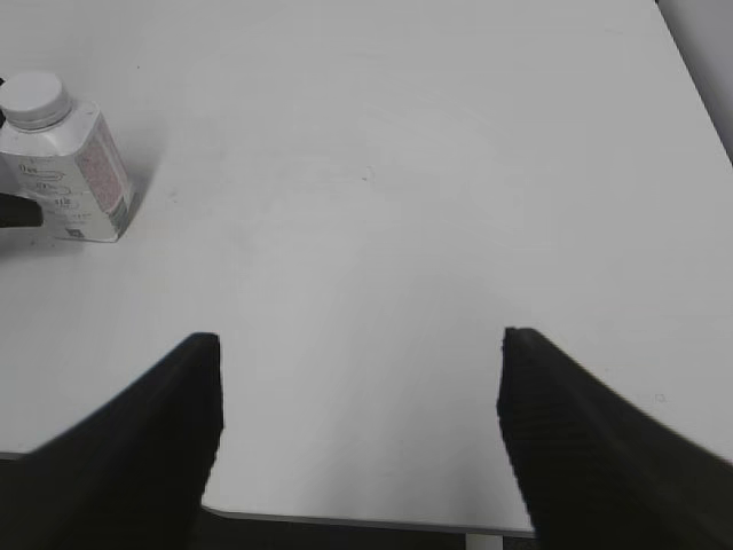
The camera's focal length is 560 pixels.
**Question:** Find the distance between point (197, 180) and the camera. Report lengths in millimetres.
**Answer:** 479 mm

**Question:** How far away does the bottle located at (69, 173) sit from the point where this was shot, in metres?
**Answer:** 0.375 m

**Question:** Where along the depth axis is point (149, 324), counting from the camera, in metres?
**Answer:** 0.395 m

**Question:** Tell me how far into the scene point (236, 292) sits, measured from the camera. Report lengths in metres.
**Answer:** 0.412 m

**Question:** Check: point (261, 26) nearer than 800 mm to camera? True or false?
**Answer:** True

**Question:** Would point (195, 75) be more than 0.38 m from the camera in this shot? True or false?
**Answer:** True

